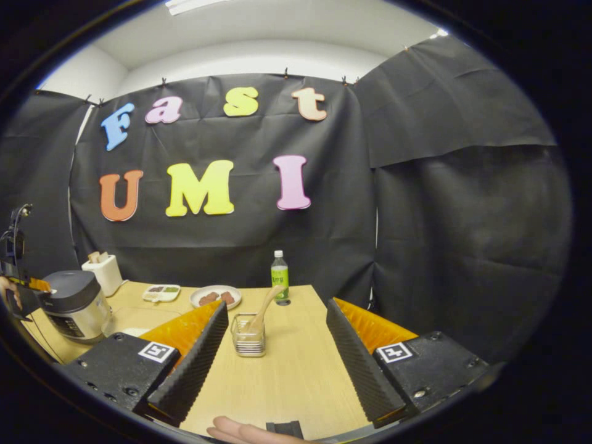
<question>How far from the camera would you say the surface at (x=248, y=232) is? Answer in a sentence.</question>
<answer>The range from the camera to the surface at (x=248, y=232) is 900mm.</answer>
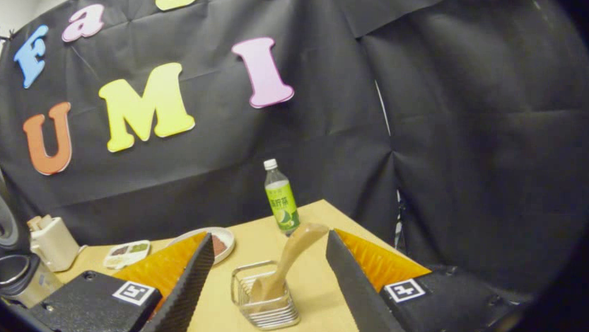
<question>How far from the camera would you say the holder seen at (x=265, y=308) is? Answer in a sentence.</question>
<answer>The range from the camera to the holder seen at (x=265, y=308) is 238mm.</answer>
